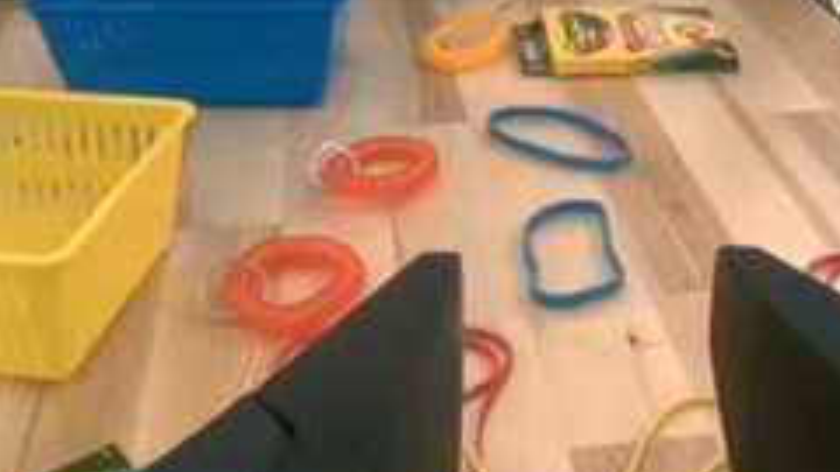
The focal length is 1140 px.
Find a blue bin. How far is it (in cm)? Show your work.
Position in the image: (190, 15)
Opposite edges: (36, 19), (341, 19)
Size in the image = 341 − 36 = 305 px
Real size ≈ 14.6 cm
Distance = focal length × real size ÷ size in the image = 1140 × 14.6 ÷ 305 = 54.6 cm
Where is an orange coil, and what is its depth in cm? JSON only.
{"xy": [323, 253], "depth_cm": 43.4}
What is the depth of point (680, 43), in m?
0.607
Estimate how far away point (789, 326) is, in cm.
8.6
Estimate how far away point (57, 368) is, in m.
0.366
